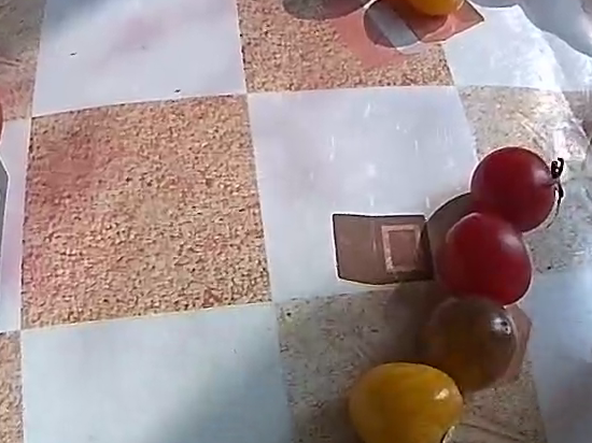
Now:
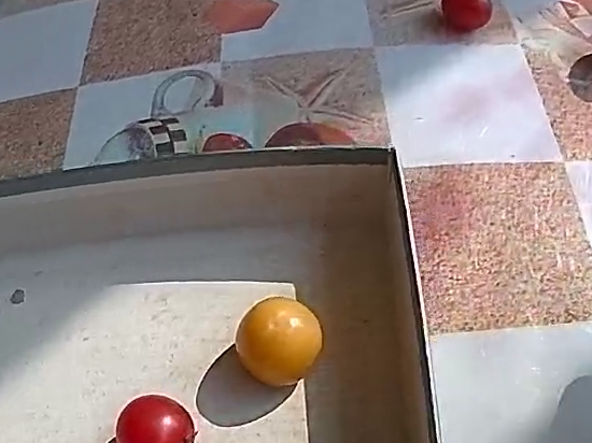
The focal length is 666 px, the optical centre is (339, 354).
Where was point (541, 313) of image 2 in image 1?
[172, 295]
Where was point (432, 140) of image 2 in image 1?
[82, 79]
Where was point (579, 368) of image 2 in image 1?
[216, 370]
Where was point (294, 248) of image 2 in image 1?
out of view
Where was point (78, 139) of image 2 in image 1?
out of view
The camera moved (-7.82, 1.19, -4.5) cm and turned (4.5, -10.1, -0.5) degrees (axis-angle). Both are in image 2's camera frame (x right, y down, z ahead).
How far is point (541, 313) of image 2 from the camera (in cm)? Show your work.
In image 1: (172, 295)
Lens distortion: too large to triangulate
Estimated depth ~ 21.0 cm
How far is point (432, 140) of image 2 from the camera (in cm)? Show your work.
In image 1: (82, 79)
Lens distortion: too large to triangulate
Estimated depth ~ 23.8 cm
